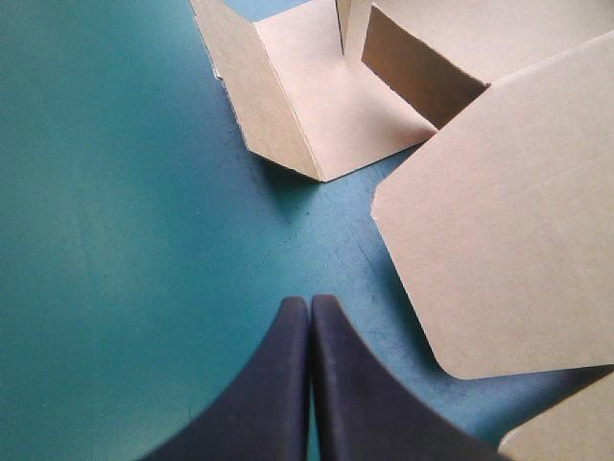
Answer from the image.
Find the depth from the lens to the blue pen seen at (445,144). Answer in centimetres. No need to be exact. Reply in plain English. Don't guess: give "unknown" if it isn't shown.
unknown

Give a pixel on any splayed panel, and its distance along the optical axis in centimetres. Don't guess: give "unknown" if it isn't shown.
(317,115), 41 cm

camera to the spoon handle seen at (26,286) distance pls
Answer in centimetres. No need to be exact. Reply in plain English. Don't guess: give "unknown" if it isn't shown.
unknown

